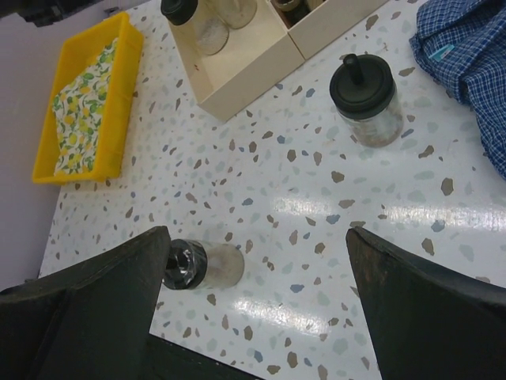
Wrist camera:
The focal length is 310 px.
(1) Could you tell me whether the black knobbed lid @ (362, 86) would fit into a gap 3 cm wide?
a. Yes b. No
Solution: b
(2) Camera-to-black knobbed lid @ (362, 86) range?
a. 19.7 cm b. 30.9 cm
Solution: b
